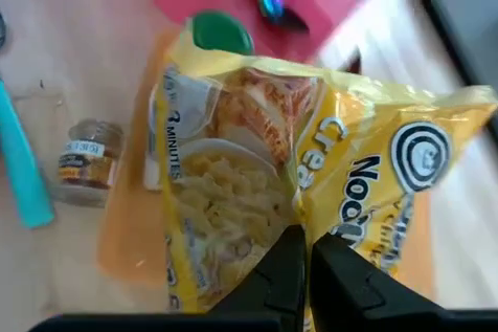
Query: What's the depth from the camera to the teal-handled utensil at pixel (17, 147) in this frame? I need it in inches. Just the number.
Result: 9.2
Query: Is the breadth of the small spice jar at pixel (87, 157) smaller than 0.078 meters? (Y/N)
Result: Y
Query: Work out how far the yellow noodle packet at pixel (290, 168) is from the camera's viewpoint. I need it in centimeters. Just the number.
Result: 10.4
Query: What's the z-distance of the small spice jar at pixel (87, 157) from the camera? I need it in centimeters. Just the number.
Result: 22.5
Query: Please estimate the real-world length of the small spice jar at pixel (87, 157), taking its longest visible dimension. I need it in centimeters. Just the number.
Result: 6.3
